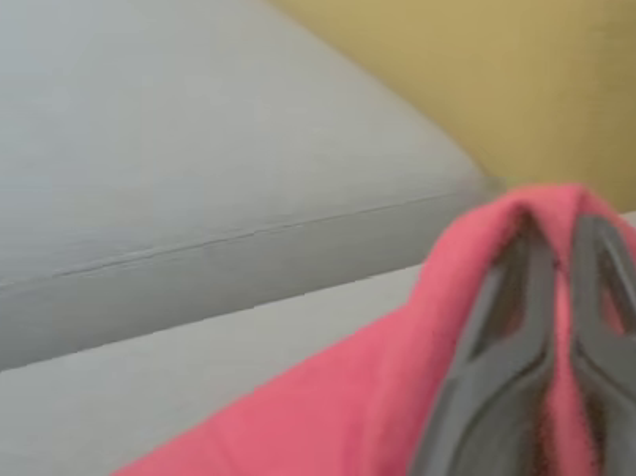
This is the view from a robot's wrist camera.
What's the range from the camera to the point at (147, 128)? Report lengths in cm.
69.4 cm
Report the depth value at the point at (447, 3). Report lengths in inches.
30.9 in
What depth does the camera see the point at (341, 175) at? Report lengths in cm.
65.8 cm
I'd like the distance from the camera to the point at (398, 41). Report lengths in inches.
35.5 in
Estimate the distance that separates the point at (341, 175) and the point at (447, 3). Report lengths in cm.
25.4 cm
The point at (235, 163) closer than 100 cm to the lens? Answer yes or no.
yes
